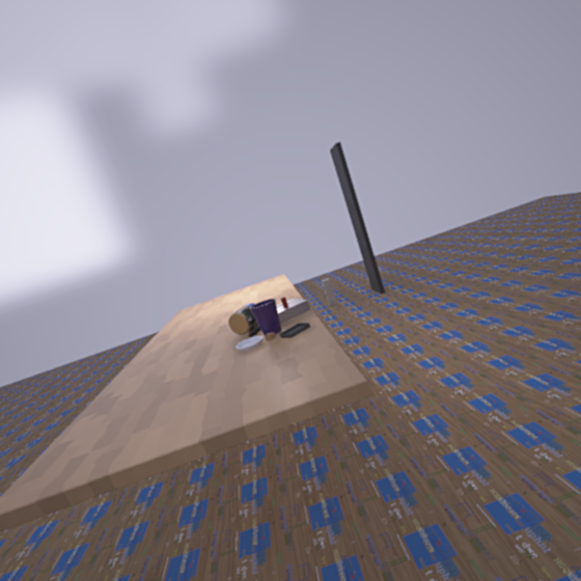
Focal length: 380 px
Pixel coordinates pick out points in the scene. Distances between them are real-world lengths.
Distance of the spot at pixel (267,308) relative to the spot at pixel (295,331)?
10.8 centimeters
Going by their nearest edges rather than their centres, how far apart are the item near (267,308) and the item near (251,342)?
1.9 centimeters
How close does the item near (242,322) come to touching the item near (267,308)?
7.4 centimeters
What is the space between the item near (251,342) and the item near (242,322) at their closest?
10.2 centimeters
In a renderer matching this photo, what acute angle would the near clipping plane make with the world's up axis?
10 degrees
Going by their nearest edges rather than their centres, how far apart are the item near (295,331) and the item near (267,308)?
3.8 centimeters
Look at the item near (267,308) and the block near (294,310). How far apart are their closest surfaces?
4.4 centimeters
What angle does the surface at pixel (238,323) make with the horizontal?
90 degrees
